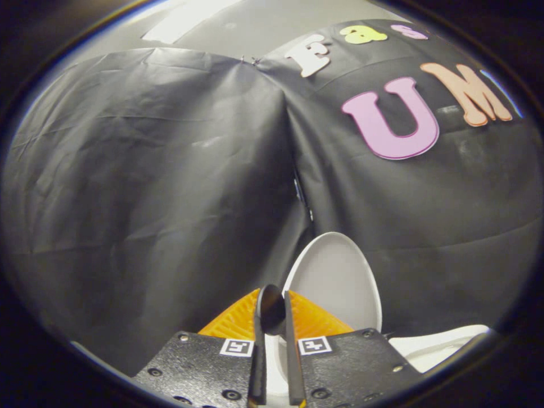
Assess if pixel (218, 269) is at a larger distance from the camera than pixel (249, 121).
no
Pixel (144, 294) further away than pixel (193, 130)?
no
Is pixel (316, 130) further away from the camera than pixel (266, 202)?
yes
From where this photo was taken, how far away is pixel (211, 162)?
435 millimeters
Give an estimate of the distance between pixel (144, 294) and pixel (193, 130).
504 millimeters
